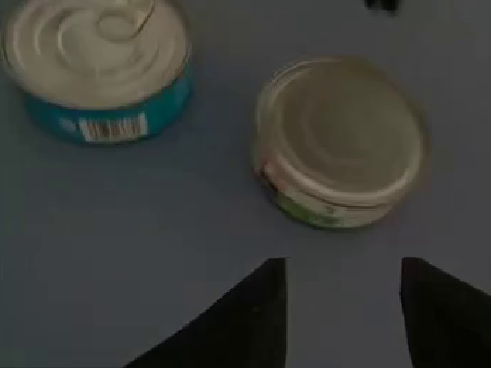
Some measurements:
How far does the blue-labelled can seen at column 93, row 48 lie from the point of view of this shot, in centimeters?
approx. 21.1 cm
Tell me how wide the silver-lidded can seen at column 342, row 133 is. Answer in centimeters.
approx. 8.3 cm
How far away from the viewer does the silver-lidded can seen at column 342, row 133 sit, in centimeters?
approx. 21.6 cm
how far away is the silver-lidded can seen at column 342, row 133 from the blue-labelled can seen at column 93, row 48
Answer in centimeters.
approx. 12.2 cm
